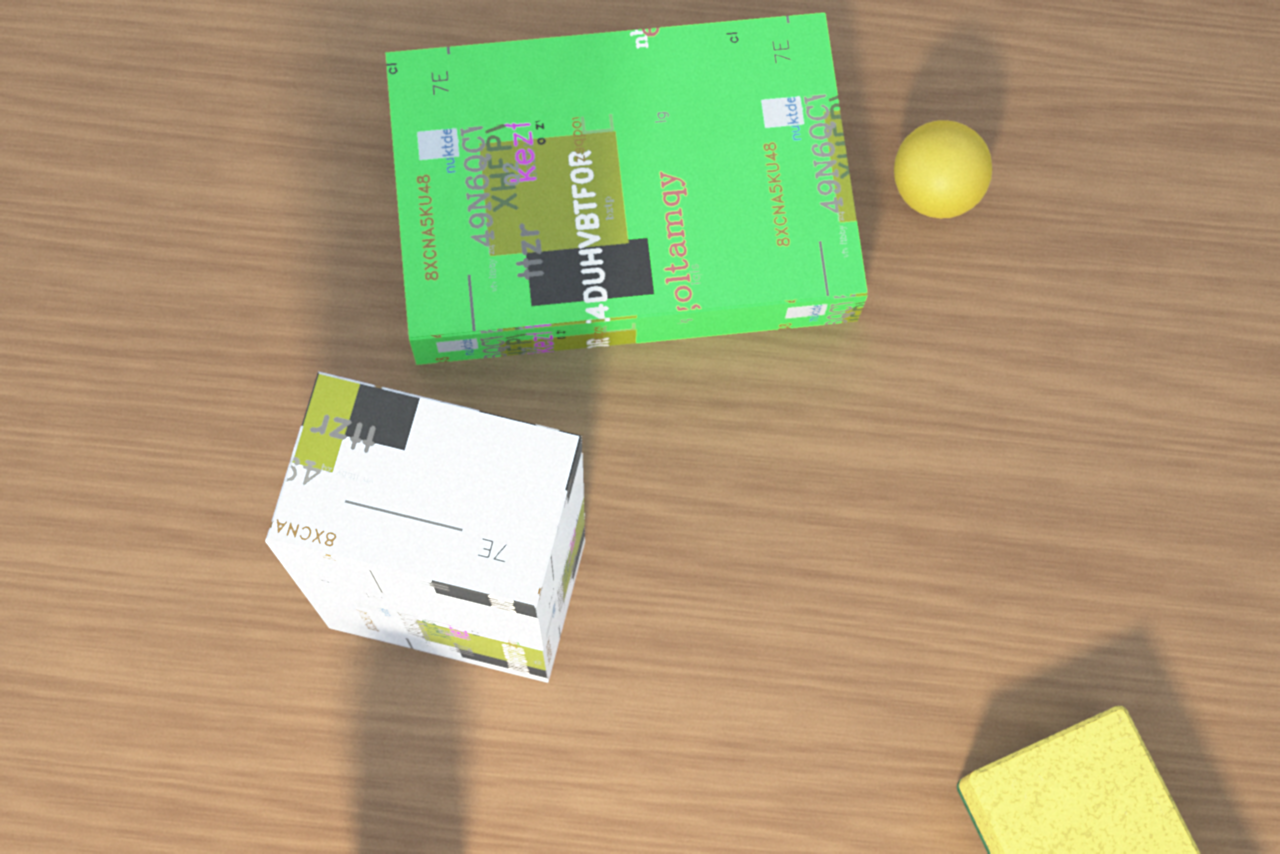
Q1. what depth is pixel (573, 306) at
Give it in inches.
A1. 32.7

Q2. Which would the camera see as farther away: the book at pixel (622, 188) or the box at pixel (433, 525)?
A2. book

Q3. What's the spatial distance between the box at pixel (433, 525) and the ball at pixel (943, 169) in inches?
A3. 11.9

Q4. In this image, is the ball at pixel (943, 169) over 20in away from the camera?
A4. Yes

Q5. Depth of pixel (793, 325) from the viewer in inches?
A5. 34.0

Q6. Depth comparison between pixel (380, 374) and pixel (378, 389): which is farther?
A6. pixel (380, 374)

